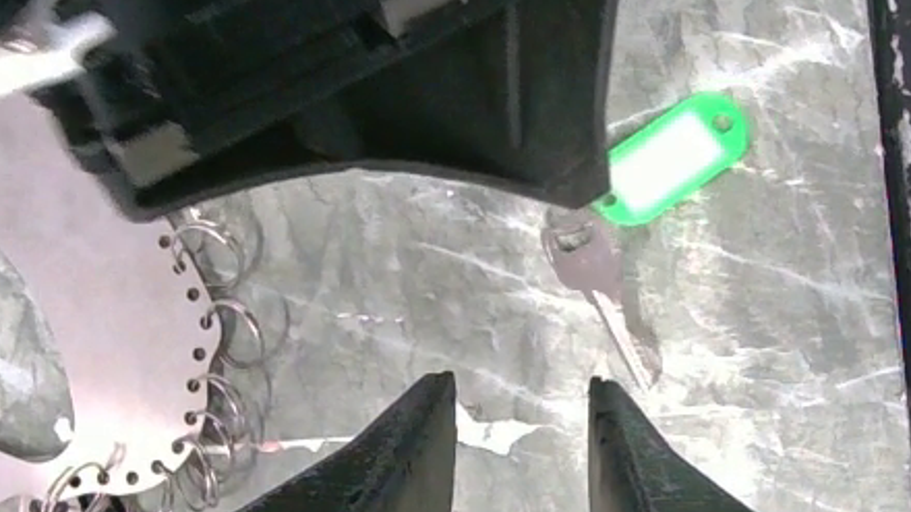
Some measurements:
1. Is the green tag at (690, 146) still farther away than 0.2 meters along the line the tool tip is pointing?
no
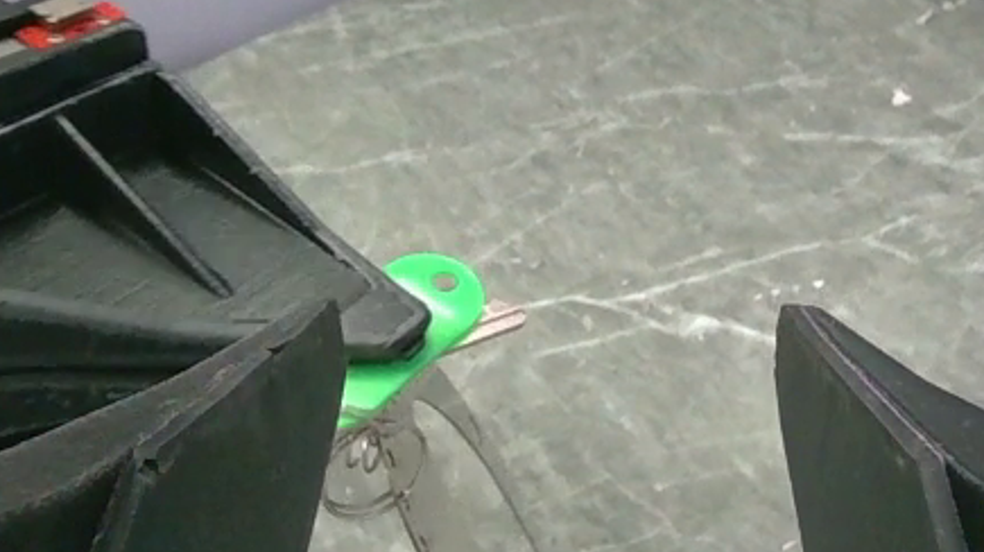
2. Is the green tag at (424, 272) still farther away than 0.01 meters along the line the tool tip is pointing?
yes
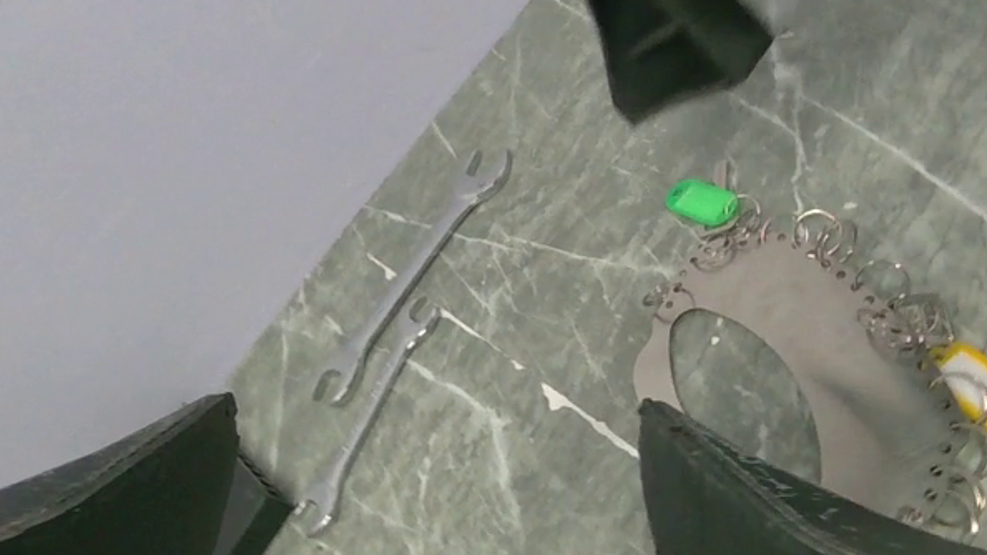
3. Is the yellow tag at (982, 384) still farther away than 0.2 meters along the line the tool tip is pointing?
no
